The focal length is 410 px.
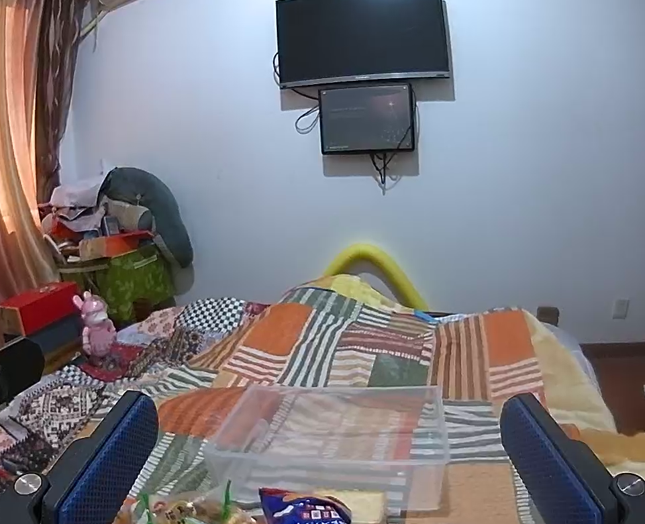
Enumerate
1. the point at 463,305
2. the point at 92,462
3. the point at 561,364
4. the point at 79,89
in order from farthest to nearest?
the point at 79,89, the point at 463,305, the point at 561,364, the point at 92,462

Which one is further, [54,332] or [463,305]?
[463,305]

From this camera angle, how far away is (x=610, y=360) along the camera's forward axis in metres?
1.598

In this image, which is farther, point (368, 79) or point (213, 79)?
point (213, 79)

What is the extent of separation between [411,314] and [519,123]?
1058 millimetres

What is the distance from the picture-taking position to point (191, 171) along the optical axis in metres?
1.923

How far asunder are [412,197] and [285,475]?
4.897 ft

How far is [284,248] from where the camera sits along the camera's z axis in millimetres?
1908

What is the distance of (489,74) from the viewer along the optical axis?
151.2 cm

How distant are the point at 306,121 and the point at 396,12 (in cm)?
63.4

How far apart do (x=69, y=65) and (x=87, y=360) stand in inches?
70.81

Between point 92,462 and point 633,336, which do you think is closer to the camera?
point 92,462

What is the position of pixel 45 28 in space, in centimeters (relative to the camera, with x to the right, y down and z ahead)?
(-155.6, -134.5, 163.0)

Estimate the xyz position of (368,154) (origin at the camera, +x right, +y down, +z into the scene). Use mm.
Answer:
(197, -466, 1719)

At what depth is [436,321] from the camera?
1.038 metres

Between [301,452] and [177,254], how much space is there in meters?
1.608

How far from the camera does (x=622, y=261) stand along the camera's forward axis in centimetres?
153.8

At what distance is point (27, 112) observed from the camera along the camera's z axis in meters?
1.650

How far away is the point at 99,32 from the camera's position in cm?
187.8

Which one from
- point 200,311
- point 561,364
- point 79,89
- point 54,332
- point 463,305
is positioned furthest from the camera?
point 79,89

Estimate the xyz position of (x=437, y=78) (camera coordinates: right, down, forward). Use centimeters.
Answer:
(48.1, -78.2, 156.5)

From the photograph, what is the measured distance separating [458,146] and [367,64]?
1.690 ft

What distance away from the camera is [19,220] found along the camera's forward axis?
1566mm
